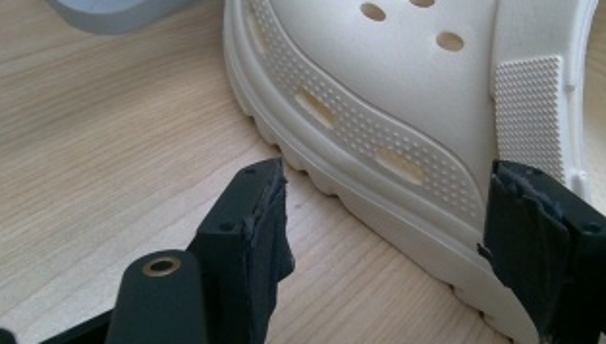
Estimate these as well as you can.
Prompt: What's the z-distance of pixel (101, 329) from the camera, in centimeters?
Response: 6.8cm.

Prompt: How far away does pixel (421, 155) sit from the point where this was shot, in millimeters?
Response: 131mm.

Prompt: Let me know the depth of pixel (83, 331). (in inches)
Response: 2.6in.

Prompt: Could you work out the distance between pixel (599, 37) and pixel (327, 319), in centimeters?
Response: 15.4cm.

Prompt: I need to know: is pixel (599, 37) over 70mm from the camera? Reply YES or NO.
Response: YES.

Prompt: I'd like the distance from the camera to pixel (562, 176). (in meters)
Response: 0.091m.

